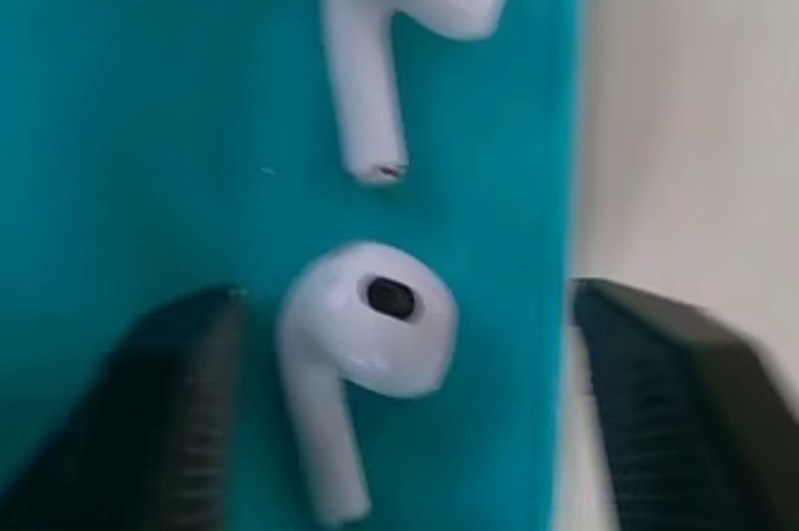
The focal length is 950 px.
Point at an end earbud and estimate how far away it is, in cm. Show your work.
Pixel: (355, 333)
Opposite edges: (301, 447), (411, 257)
Apparent size = sqrt((411 - 301)**2 + (447 - 257)**2) = 220 px
True size ~ 2.5 cm
Distance = focal length * true size / apparent size = 950 * 2.5 / 220 = 10.8 cm
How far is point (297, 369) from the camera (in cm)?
10.8
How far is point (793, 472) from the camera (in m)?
0.065
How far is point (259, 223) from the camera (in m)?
0.108
